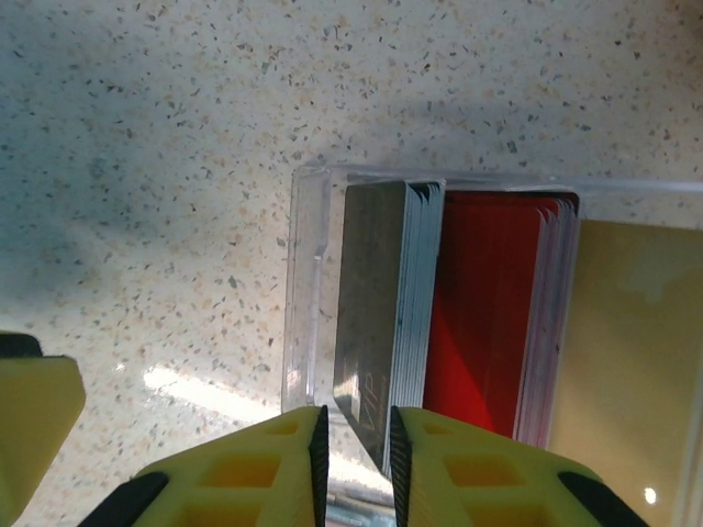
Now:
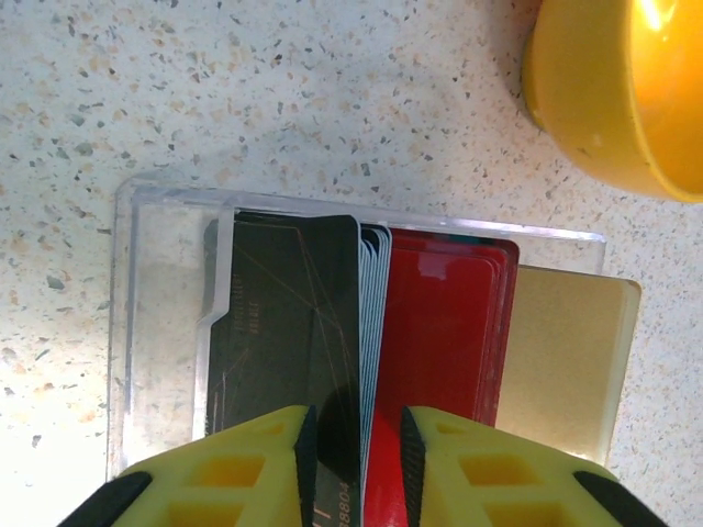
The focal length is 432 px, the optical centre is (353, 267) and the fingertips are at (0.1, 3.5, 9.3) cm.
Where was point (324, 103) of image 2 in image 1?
[468, 95]
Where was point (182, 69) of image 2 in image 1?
[355, 91]
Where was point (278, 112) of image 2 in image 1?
[428, 110]
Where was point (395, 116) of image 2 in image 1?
[544, 94]
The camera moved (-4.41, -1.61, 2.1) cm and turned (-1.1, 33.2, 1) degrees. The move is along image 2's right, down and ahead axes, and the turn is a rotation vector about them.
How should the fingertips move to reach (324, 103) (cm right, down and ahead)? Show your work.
Same point in image 1: (468, 95)
Lens distortion: small
With the camera's turn undone = (468, 95) rotated by (1.1, -33.2, -1) degrees = (207, 82)
Disparity in x = 207 − 324 = -117 px
Pixels from centre = 207 − 353 = -146 px
Depth = (focal length × move right − pixels from centre × move ahead) / disparity = (432 × (-4.41) − (-146) × 2.1) / (-117) = (-1905.12 − (-306.6)) / (-117) = -1598.52 / (-117) = 13.7 cm
Right of the camera = (x − centre x) × depth / focal length = (324 − 353) × 13.7 / 432 = -0.9 cm
Down from the camera = (y − centre y) × depth / focal length = (103 − 267) × 13.7 / 432 = -5.2 cm
Offset = (right, down, depth) − fingertips = (-0.9, -5.2, 13.7) − (0.1, 3.5, 9.3) = (-1.0, -8.7, 4.4) cm
Would closing now pinch that exact spot? no
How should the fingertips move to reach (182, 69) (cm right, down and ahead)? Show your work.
Same point in image 1: (355, 91)
Lens distortion: small
With the camera's turn undone = (355, 91) rotated by (1.1, -33.2, -1) degrees = (68, 48)
Disparity in x = 68 − 182 = -114 px
Pixels from centre = 68 − 353 = -285 px
Depth = (focal length × move right − pixels from centre × move ahead) / disparity = (432 × (-4.41) − (-285) × 2.1) / (-114) = (-1905.12 − (-598.5)) / (-114) = -1306.62 / (-114) = 11.5 cm
Right of the camera = (x − centre x) × depth / focal length = (182 − 353) × 11.5 / 432 = -4.6 cm
Down from the camera = (y − centre y) × depth / focal length = (69 − 267) × 11.5 / 432 = -5.3 cm
Offset = (right, down, depth) − fingertips = (-4.6, -5.3, 11.5) − (0.1, 3.5, 9.3) = (-4.7, -8.8, 2.2) cm
Would closing now pinch that exact spot? no
